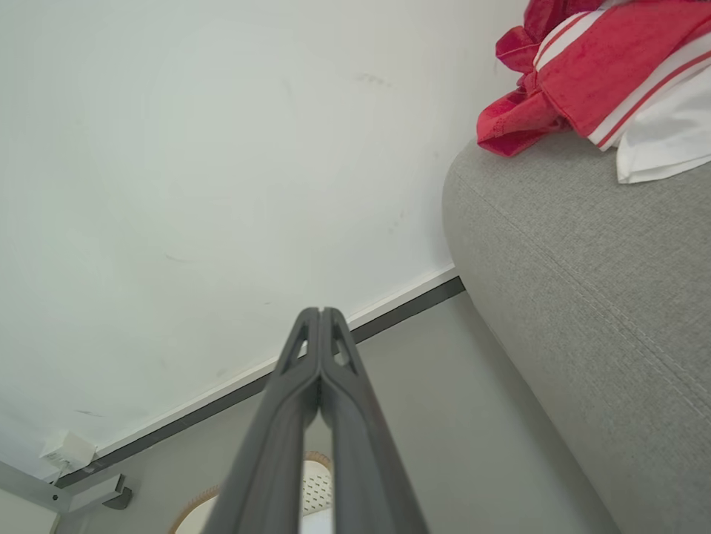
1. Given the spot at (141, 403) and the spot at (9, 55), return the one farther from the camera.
The spot at (141, 403)
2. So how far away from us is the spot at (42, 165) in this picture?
About 19.7 inches
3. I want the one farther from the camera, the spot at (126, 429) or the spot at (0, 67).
The spot at (126, 429)
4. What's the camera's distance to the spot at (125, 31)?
About 17.5 inches
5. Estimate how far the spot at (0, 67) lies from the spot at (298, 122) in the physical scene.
About 15.6 inches
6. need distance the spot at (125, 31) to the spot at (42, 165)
About 9.2 inches
